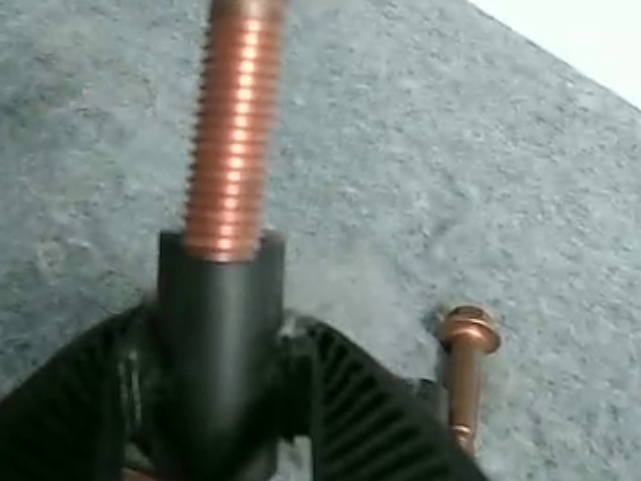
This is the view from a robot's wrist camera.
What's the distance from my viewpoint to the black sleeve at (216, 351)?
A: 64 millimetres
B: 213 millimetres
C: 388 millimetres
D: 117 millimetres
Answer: D: 117 millimetres
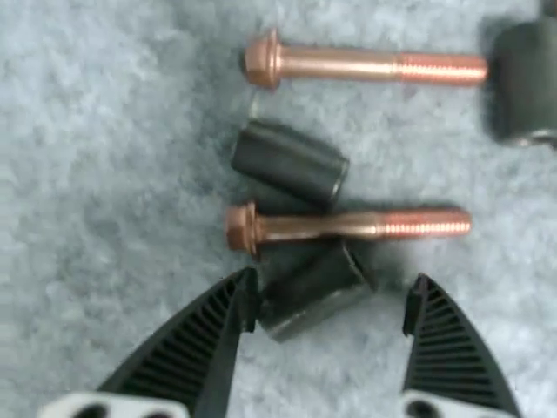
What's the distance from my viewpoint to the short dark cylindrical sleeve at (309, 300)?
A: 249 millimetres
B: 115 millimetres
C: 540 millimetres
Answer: B: 115 millimetres
